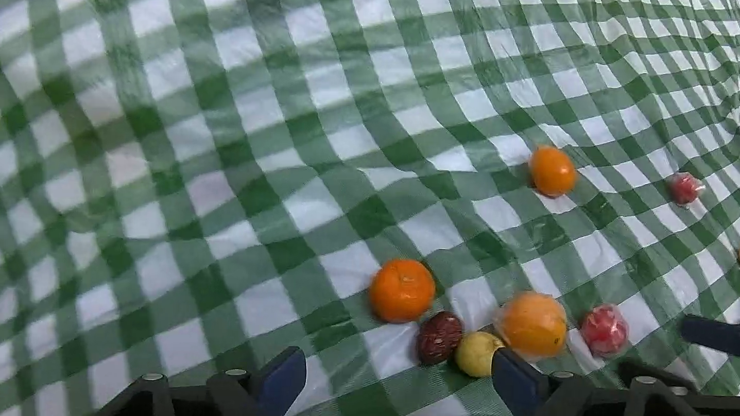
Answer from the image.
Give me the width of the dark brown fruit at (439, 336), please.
3.1 cm
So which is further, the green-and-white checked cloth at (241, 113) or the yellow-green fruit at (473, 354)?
the green-and-white checked cloth
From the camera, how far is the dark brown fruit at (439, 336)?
21.0 cm
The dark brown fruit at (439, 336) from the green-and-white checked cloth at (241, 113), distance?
22.9 cm
